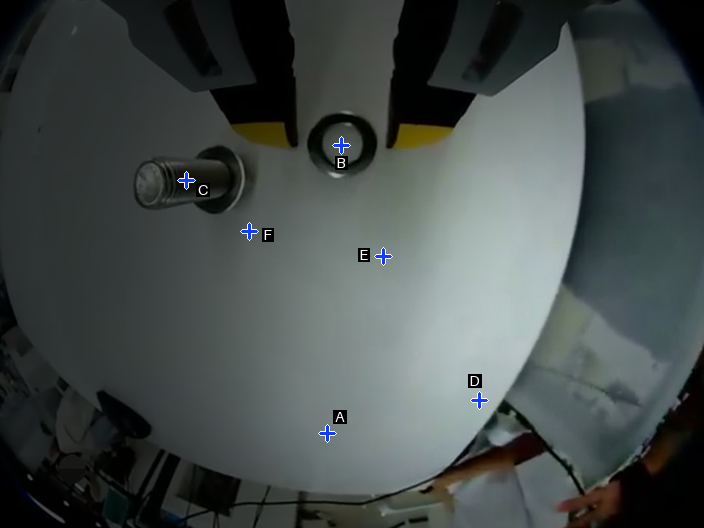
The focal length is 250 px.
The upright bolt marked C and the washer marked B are 3.0 inches apart.
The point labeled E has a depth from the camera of 5.5 inches.
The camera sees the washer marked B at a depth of 4.6 inches.
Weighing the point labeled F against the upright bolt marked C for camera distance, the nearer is the upright bolt marked C.
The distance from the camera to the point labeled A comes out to 7.5 inches.
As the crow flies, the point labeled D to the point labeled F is 9.2 inches.
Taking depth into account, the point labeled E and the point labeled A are 6.8 inches apart.
